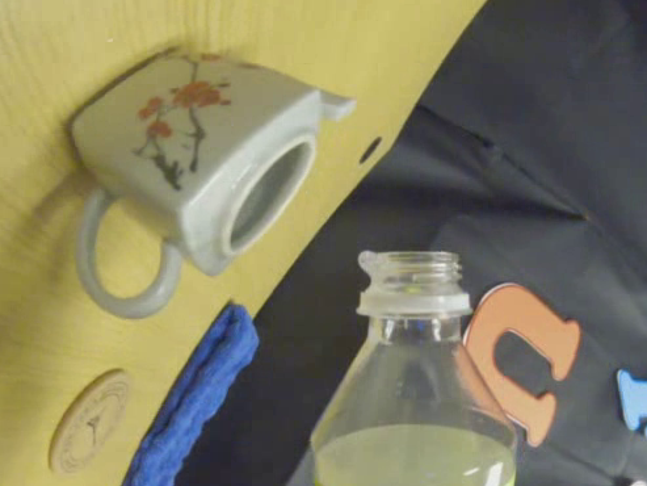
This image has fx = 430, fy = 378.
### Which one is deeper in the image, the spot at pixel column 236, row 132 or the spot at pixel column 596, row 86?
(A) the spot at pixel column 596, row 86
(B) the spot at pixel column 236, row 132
A

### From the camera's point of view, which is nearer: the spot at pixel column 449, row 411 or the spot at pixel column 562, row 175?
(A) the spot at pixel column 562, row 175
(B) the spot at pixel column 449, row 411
B

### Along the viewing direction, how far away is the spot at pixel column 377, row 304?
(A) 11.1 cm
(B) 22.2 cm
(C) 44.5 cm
A

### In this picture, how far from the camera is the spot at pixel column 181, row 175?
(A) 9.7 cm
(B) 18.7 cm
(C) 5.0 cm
A

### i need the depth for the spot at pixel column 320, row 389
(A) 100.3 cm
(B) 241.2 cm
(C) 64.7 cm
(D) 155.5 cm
C

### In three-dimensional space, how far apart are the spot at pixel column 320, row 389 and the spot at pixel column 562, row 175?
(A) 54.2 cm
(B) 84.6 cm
B

